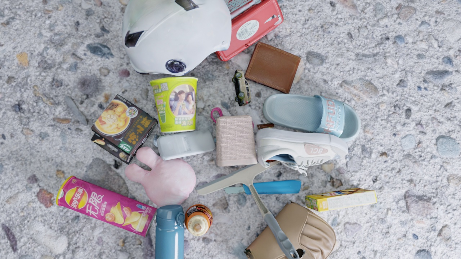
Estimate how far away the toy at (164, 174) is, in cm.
77.1
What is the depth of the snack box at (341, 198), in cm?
78.1
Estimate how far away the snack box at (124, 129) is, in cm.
78.3
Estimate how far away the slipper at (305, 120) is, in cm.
80.7
